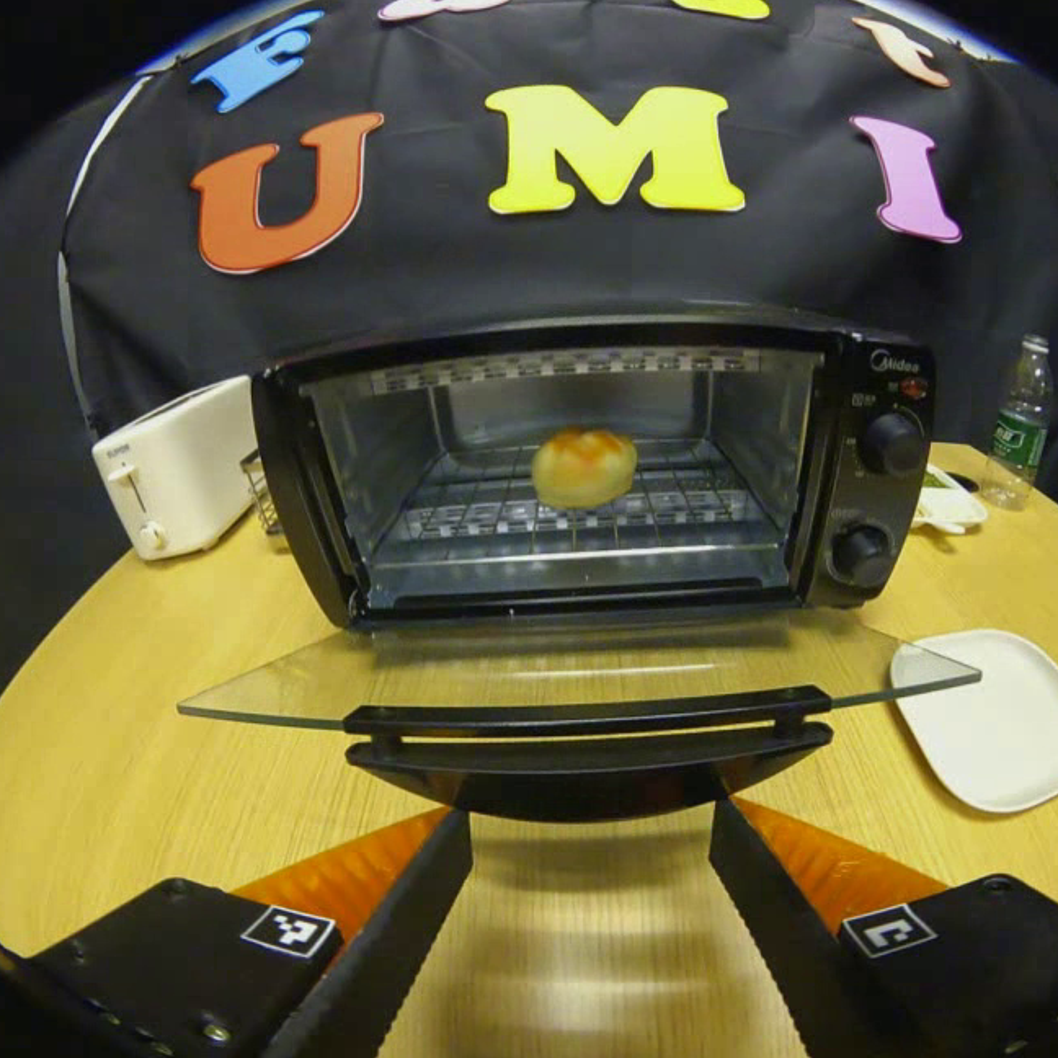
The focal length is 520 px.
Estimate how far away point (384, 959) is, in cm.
7.0
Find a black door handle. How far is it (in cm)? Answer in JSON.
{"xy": [586, 722], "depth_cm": 11.6}
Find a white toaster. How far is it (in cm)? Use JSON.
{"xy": [172, 466], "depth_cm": 33.8}
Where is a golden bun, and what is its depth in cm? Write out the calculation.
Position in the image: (586, 469)
Endpoints: (533, 469), (635, 469)
Size in the image = 635 − 533 = 102 px
Actual size ≈ 6.1 cm
Depth = focal length × actual size ÷ size in the image = 520 × 6.1 ÷ 102 = 31.1 cm
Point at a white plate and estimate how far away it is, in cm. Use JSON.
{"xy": [1006, 722], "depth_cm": 20.5}
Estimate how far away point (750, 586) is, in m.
0.27
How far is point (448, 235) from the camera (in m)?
0.49
